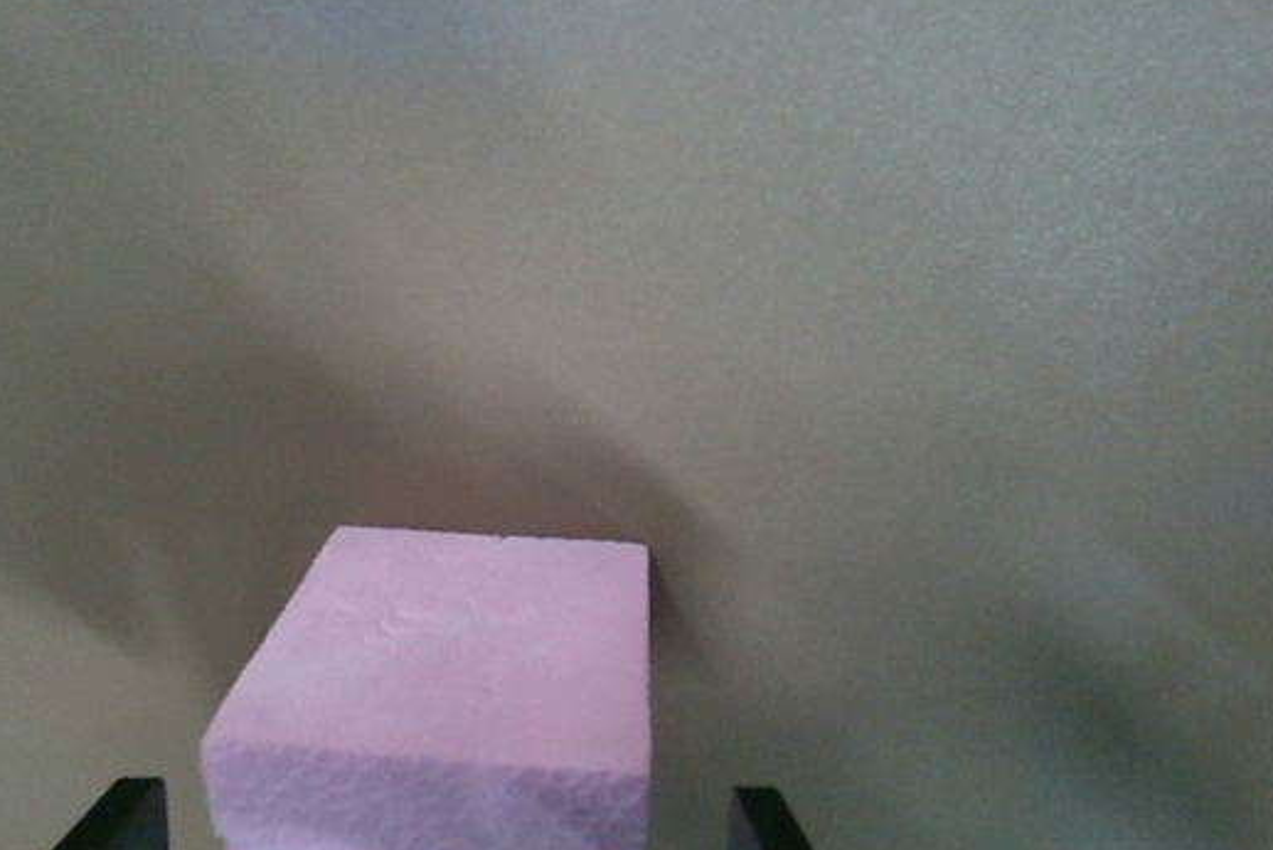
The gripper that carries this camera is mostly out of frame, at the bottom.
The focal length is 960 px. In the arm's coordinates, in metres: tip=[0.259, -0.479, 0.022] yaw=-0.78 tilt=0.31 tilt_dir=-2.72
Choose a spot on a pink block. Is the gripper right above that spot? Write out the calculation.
Pink block: at (456, 787)
Where the gripper would land: (450, 834)
Offset right in the image ~ 0.008 m
Offset up in the image ~ 0.039 m
Image right, in the arm's axes = (cos(yaw), sin(yaw)) = (cos(-0.78), sin(-0.78)) = (0.711, -0.703)
Image up, in the arm's axes = (-sin(yaw), cos(yaw)) = (0.703, 0.711)
Move = offset right * image right + offset up * image up = 0.008 * (0.711, -0.703) + 0.039 * (0.703, 0.711) = (0.033, 0.022) m
Goal = tip + move = (0.259, -0.479) + (0.033, 0.022) = (0.292, -0.457) m
Distance to move = sqrt(0.033**2 + 0.022**2) = 0.040 m
Lined up (within 0.02 m)? 0.040 >= 0.02, so no
